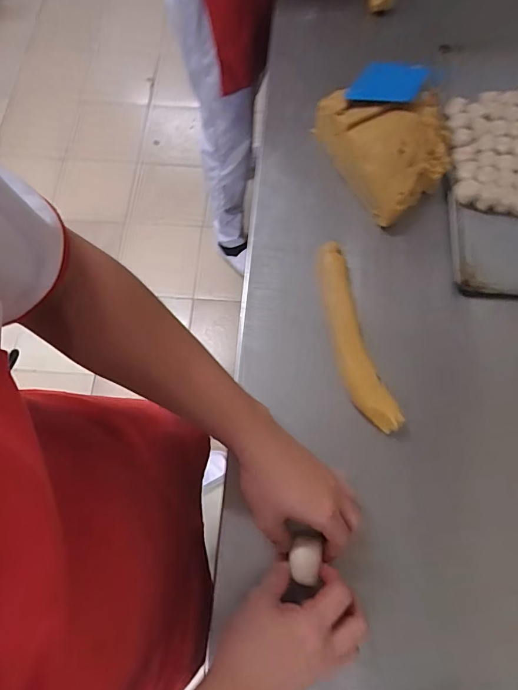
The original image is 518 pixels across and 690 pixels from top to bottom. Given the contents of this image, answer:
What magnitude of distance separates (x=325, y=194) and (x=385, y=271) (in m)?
0.14

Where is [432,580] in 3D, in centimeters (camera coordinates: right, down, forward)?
(20.4, 27.7, 47.3)

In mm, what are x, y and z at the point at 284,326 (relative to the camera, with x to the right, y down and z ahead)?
(33, -24, 519)

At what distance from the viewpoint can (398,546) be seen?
1.598 feet

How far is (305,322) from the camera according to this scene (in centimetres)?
51.5

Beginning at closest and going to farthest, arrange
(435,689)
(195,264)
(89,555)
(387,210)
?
1. (89,555)
2. (435,689)
3. (387,210)
4. (195,264)

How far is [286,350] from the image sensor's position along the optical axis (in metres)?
0.51

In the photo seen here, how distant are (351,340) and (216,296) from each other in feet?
3.32

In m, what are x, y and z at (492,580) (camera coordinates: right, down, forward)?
(0.269, 0.273, 0.463)

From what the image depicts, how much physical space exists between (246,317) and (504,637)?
46.1 centimetres

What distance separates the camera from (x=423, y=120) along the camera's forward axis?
537 mm

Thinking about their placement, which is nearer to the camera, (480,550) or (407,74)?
(480,550)

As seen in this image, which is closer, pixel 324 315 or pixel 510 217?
pixel 324 315

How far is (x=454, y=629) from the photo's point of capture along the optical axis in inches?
17.51

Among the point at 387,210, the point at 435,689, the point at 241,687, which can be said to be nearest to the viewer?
the point at 241,687

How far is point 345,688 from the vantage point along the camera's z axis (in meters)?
0.40

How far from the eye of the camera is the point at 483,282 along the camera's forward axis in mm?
527

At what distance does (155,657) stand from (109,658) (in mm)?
114

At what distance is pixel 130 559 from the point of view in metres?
0.33

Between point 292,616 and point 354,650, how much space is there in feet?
0.23

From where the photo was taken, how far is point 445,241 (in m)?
0.57

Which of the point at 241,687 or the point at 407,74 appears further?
the point at 407,74

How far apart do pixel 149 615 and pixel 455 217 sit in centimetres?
60.1
